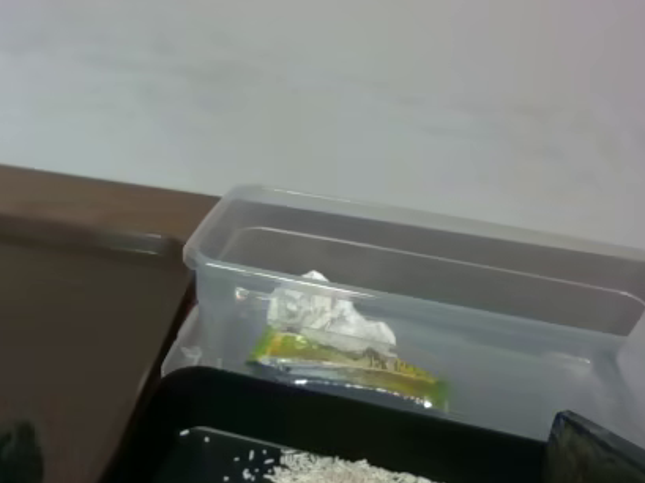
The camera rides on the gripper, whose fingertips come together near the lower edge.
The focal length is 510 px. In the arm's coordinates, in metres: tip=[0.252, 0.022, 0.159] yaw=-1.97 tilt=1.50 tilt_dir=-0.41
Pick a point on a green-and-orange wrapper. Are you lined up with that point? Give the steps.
Green-and-orange wrapper: at (350, 363)
Spot straight below the gripper: below the image
Error right in the image ≈ 0.055 m
Error up in the image ≈ 0.203 m
Image right, in the arm's axes = (cos(yaw), sin(yaw)) = (cos(-1.97), sin(-1.97)) = (-0.389, -0.921)
Image up, in the arm's axes = (-sin(yaw), cos(yaw)) = (0.921, -0.389)
Move = error right · image right + error up · image up = 0.055 · (-0.389, -0.921) + 0.203 · (0.921, -0.389) = (0.166, -0.130) m
Target = tip + move = (0.252, 0.022) + (0.166, -0.130) = (0.418, -0.108) m
Distance to move = √(0.166² + (-0.130)²) = 0.211 m
Lined up (within 0.02 m)? 0.211 ≥ 0.02, so no
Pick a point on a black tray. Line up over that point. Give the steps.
Black tray: at (178, 419)
Spot straight below the gripper: below the image
Error right in the image ≈ -0.050 m
Error up in the image ≈ 0.156 m
Image right, in the arm's axes = (cos(yaw), sin(yaw)) = (cos(-1.97), sin(-1.97)) = (-0.389, -0.921)
Image up, in the arm's axes = (-sin(yaw), cos(yaw)) = (0.921, -0.389)
Move = error right · image right + error up · image up = -0.050 · (-0.389, -0.921) + 0.156 · (0.921, -0.389) = (0.163, -0.015) m
Target = tip + move = (0.252, 0.022) + (0.163, -0.015) = (0.415, 0.007) m
Distance to move = √(0.163² + (-0.015)²) = 0.164 m
Already lined up (within 0.02 m)? 0.164 ≥ 0.02, so no
